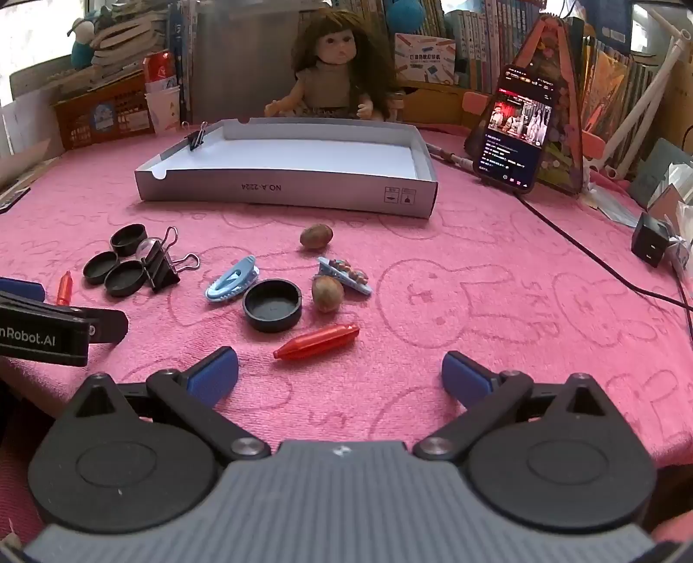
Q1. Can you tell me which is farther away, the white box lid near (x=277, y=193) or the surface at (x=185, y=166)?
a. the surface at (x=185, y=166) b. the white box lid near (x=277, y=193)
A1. a.

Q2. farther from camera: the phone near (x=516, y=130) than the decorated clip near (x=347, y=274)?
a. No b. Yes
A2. b.

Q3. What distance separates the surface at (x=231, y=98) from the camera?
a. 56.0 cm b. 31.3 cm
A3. a.

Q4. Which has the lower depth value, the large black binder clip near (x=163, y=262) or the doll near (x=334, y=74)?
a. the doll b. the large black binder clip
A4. b.

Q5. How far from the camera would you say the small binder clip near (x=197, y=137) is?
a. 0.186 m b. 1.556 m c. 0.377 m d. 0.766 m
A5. c.

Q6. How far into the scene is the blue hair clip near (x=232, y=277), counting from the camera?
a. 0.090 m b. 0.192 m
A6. b.

